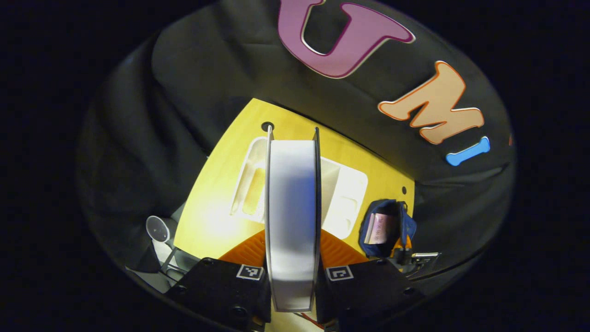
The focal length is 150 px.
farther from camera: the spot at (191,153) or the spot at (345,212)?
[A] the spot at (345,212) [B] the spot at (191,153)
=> B
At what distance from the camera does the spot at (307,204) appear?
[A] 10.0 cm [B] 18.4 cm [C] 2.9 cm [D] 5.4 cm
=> A
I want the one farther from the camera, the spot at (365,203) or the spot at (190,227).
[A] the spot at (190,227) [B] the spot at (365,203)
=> B
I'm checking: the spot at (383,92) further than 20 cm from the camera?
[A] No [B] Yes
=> B
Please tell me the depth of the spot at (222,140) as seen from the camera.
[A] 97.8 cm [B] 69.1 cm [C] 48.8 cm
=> C
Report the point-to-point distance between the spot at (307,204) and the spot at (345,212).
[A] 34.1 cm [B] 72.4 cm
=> A
